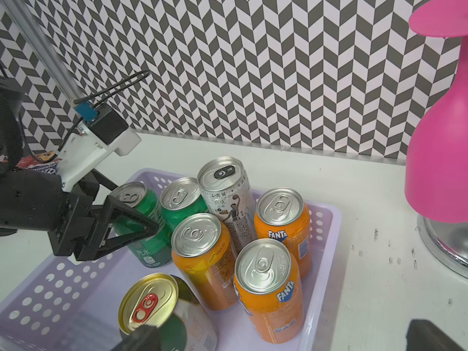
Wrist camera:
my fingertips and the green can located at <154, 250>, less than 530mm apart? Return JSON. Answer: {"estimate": true}
